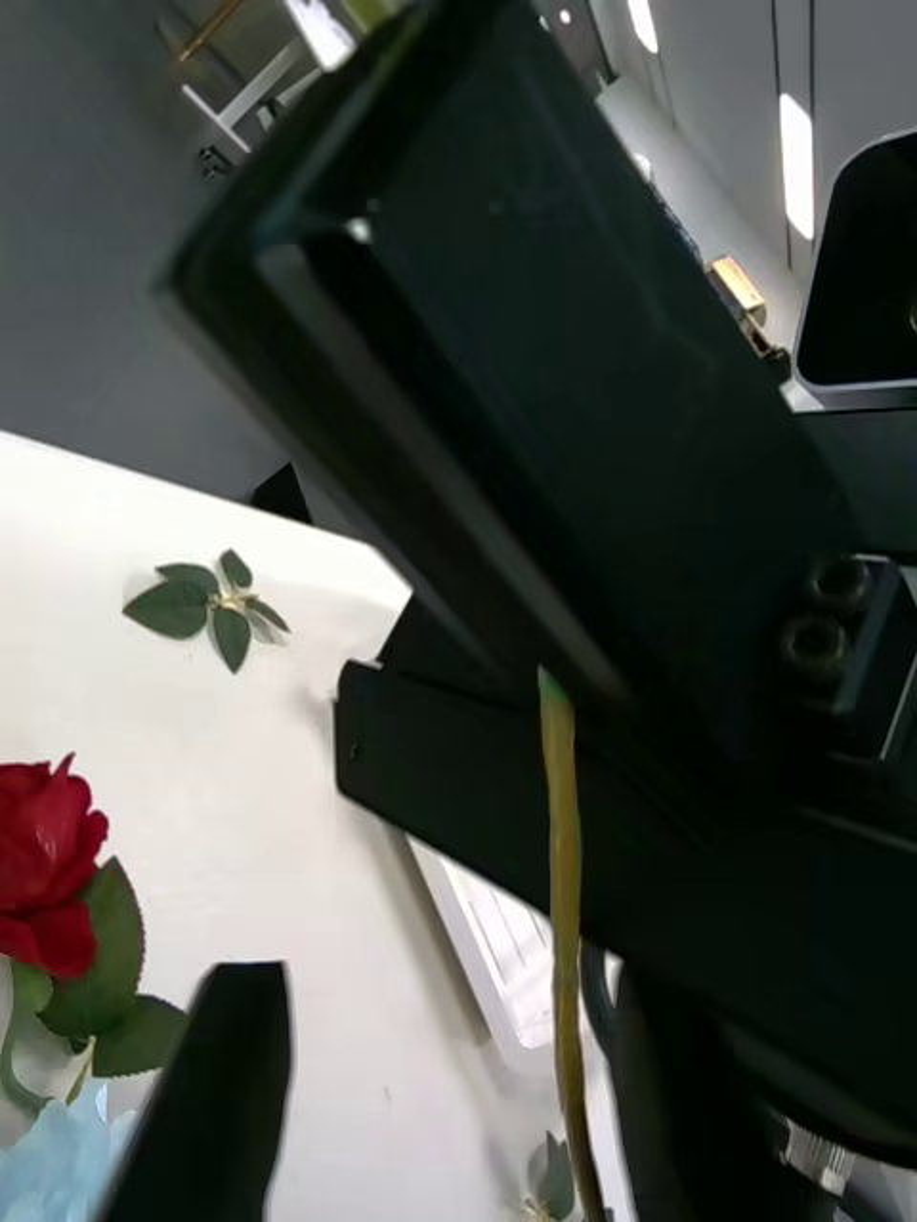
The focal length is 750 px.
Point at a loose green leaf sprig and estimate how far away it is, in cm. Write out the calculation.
Pixel: (207, 602)
Endpoints: (166, 565), (242, 663)
Apparent size = √((242 − 166)² + (663 − 565)²) = 124 px
True size ≈ 9.3 cm
Depth = focal length × true size ÷ apparent size = 750 × 9.3 ÷ 124 = 56.3 cm
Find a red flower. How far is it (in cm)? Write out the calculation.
Pixel: (42, 863)
Endpoints: (54, 768), (54, 976)
Apparent size = 976 − 768 = 208 px
True size ≈ 8.1 cm
Depth = focal length × true size ÷ apparent size = 750 × 8.1 ÷ 208 = 29.2 cm
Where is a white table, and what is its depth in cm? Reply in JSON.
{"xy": [249, 802], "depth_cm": 50.3}
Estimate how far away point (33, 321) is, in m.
1.967
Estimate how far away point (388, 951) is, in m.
0.539
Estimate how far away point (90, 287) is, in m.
2.316
